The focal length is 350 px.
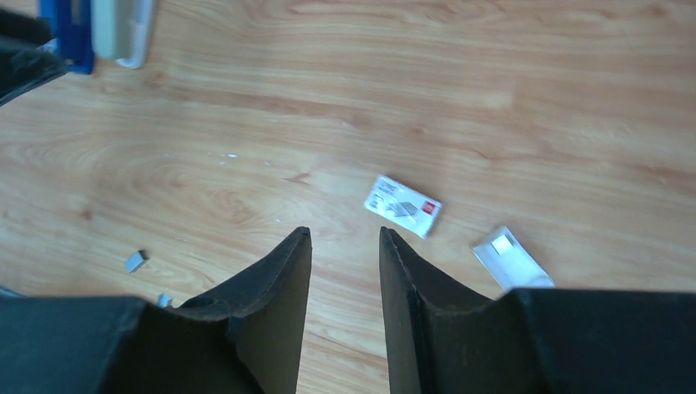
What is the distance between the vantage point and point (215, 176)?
0.35 metres

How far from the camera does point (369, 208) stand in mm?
283

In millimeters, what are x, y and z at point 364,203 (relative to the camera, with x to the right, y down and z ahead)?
(17, 7, 303)

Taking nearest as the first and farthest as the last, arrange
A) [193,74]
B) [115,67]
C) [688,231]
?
[688,231]
[193,74]
[115,67]

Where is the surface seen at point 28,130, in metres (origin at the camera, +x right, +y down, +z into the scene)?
(-0.383, -0.079, 0.422)

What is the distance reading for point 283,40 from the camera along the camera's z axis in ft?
1.08

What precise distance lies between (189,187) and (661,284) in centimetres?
40.0

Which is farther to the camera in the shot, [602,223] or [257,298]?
[602,223]

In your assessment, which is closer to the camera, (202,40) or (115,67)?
(202,40)

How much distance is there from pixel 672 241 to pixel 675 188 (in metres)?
0.04

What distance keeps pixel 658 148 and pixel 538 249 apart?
106 millimetres

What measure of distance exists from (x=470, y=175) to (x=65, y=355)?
28.0 cm

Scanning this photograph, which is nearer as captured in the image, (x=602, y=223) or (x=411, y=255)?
(x=411, y=255)

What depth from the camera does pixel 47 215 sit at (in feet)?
1.35

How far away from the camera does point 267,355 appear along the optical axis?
0.239ft

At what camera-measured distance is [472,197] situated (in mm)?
279

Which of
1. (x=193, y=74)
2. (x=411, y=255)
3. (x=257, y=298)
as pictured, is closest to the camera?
(x=257, y=298)

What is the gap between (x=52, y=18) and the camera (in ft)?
1.16

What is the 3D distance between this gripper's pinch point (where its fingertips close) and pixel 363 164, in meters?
0.16

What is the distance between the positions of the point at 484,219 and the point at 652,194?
0.368ft

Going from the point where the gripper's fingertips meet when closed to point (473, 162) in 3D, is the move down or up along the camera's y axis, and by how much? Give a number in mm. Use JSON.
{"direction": "up", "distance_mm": 43}

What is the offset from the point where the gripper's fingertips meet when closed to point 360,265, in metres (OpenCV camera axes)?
(0.020, 0.043, 0.154)

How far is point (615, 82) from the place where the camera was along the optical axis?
25.2 centimetres

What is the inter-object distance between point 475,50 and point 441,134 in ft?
0.23

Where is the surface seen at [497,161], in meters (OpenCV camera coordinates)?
(0.120, -0.026, 0.274)

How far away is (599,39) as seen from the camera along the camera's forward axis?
255 millimetres

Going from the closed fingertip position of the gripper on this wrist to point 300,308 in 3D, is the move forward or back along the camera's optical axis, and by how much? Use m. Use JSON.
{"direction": "back", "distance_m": 0.029}
